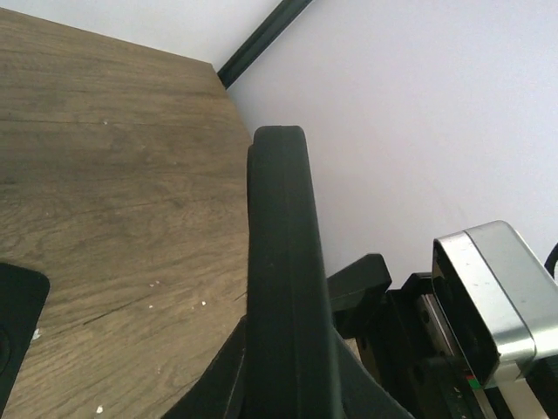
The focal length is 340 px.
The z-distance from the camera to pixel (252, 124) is 0.76 m.
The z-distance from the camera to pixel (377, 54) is 0.60 m.
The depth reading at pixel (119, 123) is 0.46 m.
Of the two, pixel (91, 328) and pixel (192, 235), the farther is pixel (192, 235).
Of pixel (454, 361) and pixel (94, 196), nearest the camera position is pixel (454, 361).
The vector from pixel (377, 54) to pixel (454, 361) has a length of 0.58 m.
